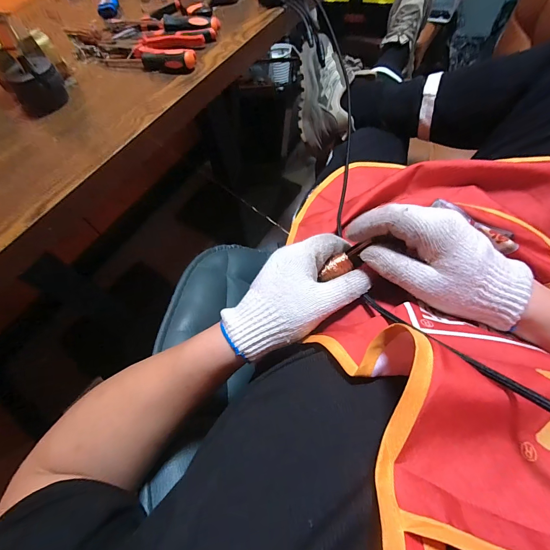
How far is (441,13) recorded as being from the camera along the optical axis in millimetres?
1001

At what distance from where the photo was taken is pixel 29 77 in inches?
16.56

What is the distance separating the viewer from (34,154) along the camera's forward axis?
0.42 m

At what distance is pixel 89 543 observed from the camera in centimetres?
20.0

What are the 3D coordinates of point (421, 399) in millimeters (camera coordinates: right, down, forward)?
(77, 65, 159)

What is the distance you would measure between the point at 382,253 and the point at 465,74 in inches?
17.09

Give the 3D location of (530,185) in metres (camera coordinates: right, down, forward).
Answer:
(0.356, -0.124, 0.422)

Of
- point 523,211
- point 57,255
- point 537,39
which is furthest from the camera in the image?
point 57,255

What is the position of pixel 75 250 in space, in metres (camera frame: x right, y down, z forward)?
(-0.693, -0.084, 1.050)

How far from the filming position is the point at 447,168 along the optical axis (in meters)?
0.45

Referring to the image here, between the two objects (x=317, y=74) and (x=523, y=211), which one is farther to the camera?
(x=317, y=74)

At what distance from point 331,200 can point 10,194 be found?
0.44 metres

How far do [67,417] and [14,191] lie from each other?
29.5 centimetres

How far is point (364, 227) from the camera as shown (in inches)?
10.79

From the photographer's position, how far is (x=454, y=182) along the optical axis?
0.46 m

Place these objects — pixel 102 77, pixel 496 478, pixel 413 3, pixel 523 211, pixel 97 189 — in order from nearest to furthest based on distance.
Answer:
pixel 496 478 < pixel 523 211 < pixel 102 77 < pixel 413 3 < pixel 97 189

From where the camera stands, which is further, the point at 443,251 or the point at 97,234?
the point at 97,234

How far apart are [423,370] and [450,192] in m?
0.39

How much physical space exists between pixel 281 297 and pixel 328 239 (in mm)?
77

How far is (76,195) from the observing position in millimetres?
1042

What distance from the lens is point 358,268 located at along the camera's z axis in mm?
294

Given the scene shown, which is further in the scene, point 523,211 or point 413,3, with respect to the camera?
point 413,3

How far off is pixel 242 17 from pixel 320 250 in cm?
54.6
